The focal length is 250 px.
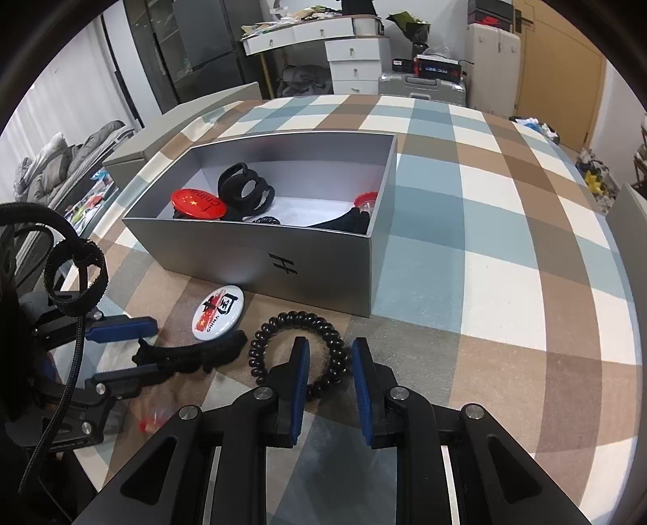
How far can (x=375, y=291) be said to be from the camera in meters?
0.14

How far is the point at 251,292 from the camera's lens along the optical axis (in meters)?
0.16

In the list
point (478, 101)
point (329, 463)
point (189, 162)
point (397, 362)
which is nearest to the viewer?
point (329, 463)

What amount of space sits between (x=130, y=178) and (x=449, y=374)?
27.27 inches

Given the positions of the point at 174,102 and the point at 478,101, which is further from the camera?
the point at 174,102

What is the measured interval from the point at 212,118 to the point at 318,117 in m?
0.26

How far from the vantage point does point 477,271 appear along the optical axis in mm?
145

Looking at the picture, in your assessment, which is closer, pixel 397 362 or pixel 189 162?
pixel 397 362

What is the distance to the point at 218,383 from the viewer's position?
0.415ft

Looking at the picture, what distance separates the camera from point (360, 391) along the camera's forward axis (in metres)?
0.09

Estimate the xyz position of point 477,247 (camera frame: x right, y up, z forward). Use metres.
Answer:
(0.106, 0.024, 0.156)

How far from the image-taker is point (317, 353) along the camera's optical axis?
13.1 cm

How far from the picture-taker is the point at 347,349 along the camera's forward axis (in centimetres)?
13.0

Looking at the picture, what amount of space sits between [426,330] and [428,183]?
141 mm

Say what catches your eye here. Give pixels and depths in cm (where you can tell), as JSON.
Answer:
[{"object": "red badge", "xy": [198, 202], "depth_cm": 14.8}, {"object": "black coil hair tie", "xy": [283, 323]}, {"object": "open grey box", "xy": [227, 259], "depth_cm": 13.2}, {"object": "grey lid", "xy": [156, 131], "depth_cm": 39.4}, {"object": "black clip", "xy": [245, 190], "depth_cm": 18.4}]

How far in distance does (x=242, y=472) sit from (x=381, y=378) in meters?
0.06

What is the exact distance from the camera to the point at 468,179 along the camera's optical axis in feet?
0.66

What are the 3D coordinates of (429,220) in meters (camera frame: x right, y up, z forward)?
(0.075, 0.046, 0.176)
